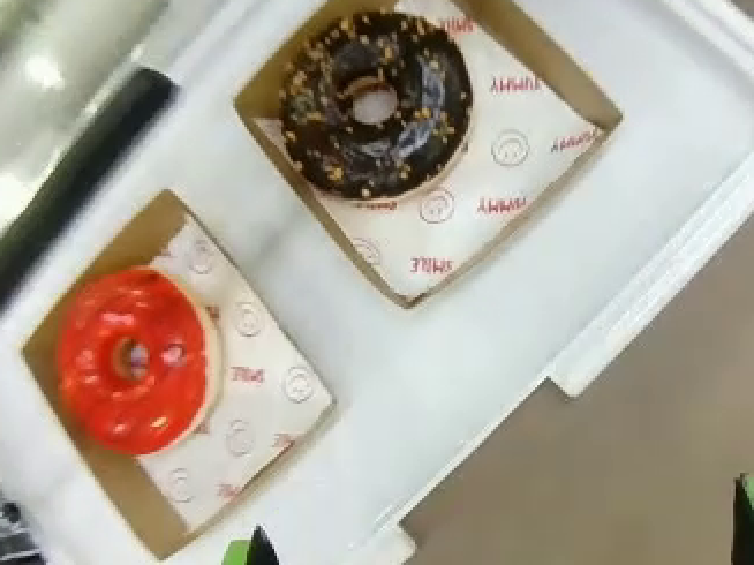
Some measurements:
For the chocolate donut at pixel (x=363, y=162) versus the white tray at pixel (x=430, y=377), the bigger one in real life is the white tray.
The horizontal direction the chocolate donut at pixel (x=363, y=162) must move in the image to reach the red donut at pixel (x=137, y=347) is left.
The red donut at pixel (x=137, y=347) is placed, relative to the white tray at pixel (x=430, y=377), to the left in this shot.
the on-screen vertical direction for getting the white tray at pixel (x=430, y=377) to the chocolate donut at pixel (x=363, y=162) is up
